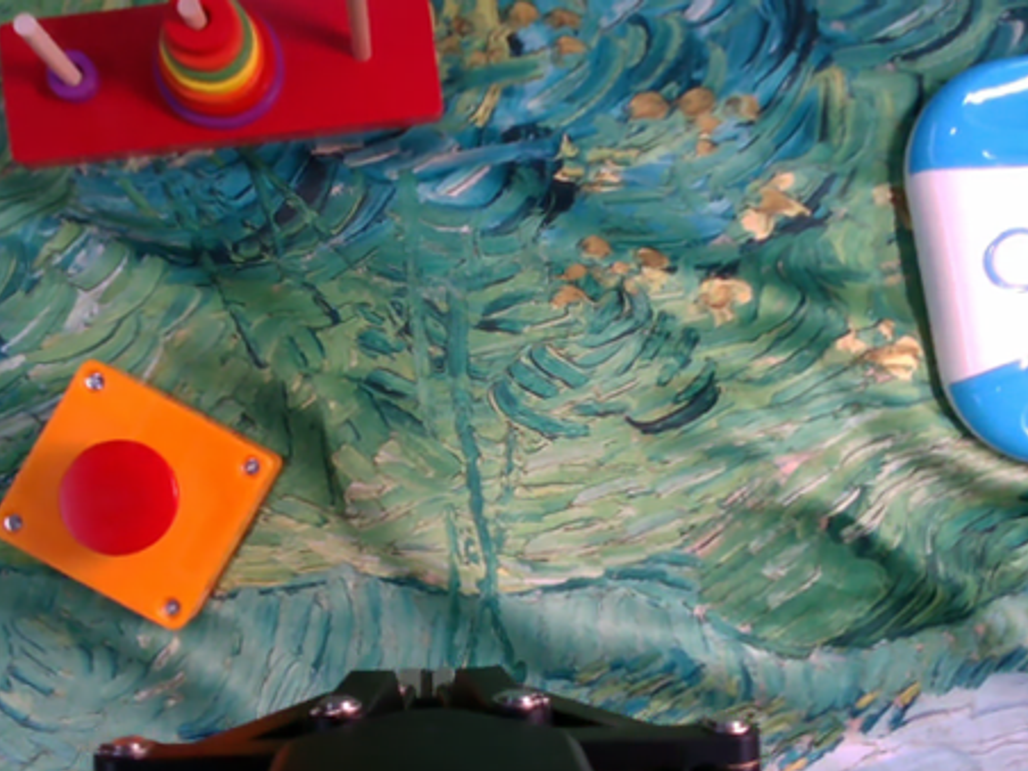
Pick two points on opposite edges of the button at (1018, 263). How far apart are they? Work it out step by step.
Real size ≈ 2.4 cm
Edges: (1018, 230), (1018, 289)
Size in pixels = 289 - 230 = 59 px
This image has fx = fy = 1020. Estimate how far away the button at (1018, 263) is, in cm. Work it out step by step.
Depth = focal length · real size / size in pixels = 1020 · 2.4 / 59 = 41.5 cm
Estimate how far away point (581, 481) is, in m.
0.441
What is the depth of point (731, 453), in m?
0.442
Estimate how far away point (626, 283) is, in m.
0.441
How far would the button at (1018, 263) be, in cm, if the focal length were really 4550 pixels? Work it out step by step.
Depth = focal length · real size / size in pixels = 4550 · 2.4 / 59 = 185.1 cm
